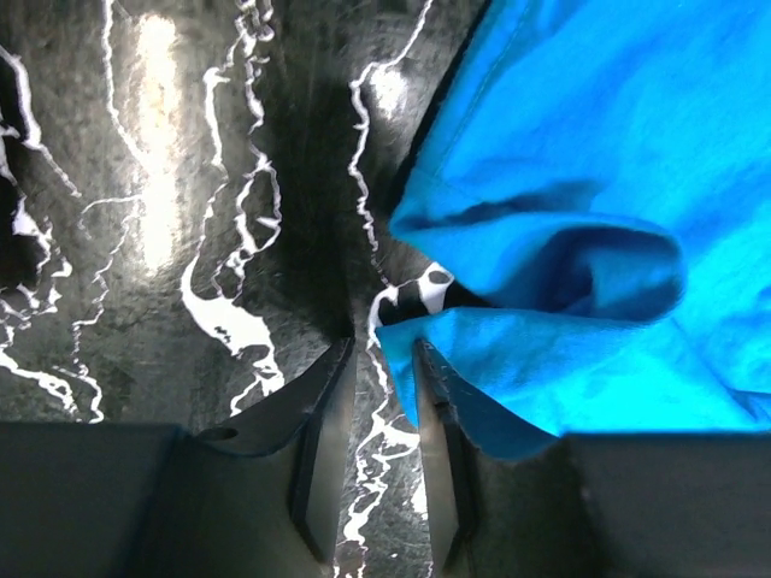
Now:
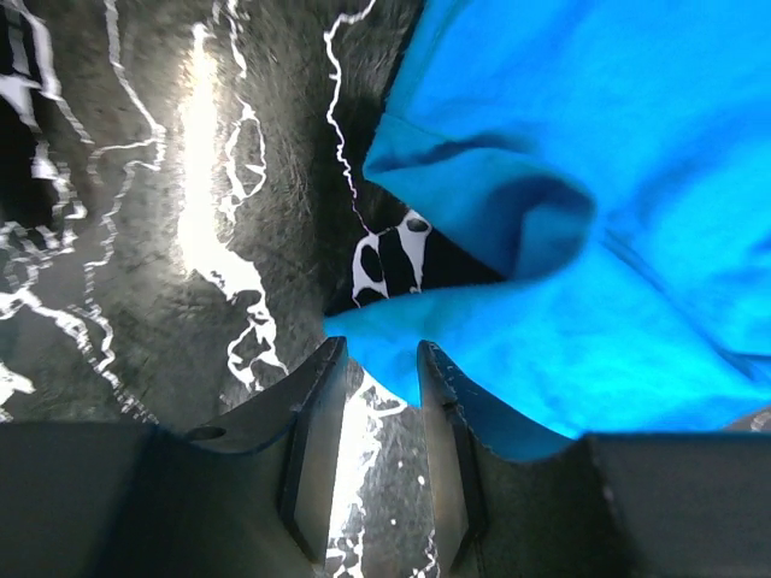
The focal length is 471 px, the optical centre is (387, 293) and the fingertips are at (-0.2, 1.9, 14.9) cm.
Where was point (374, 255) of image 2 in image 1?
[391, 306]
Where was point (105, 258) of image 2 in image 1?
[96, 316]
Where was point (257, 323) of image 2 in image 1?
[263, 377]
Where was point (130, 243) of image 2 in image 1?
[125, 301]
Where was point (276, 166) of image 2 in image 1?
[292, 219]
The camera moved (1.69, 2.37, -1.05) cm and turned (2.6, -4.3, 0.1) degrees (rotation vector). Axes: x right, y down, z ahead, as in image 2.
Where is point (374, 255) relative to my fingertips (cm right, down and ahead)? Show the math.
Same point in image 1: (391, 306)
Lens distortion: small
Without the rotation = (391, 306) rotated by (-2.6, 4.3, -0.1) degrees = (427, 327)
Disparity in y = 327 - 255 = 72 px
Pixels from centre = 327 - 293 = 34 px
Depth = (focal length · move down - pixels from centre · move ahead) / disparity = (471 · 2.37 - 34 · (-1.05)) / 72 = (1116.27 - (-35.7)) / 72 = 1151.97 / 72 = 16.0 cm
Right of the camera = (x - centre x) · depth / focal length = (374 - 387) · 16.0 / 471 = -0.4 cm
Down from the camera = (y - centre y) · depth / focal length = (255 - 293) · 16.0 / 471 = -1.3 cm
From the fingertips = (right, down, depth) - fingertips = (-0.4, -1.3, 16.0) - (-0.2, 1.9, 14.9) = (-0.2, -3.2, 1.1) cm
Between the fingers? no
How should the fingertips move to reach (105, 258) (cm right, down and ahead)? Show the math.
Same point in image 1: (96, 316)
Lens distortion: small
Without the rotation = (96, 316) rotated by (-2.6, 4.3, -0.1) degrees = (142, 337)
Disparity in y = 337 - 258 = 79 px
Pixels from centre = 337 - 293 = 44 px
Depth = (focal length · move down - pixels from centre · move ahead) / disparity = (471 · 2.37 - 44 · (-1.05)) / 79 = (1116.27 - (-46.2)) / 79 = 1162.47 / 79 = 14.7 cm
Right of the camera = (x - centre x) · depth / focal length = (105 - 387) · 14.7 / 471 = -8.8 cm
Down from the camera = (y - centre y) · depth / focal length = (258 - 293) · 14.7 / 471 = -1.1 cm
From the fingertips = (right, down, depth) - fingertips = (-8.8, -1.1, 14.7) - (-0.2, 1.9, 14.9) = (-8.6, -3.0, -0.2) cm
Between the fingers? no
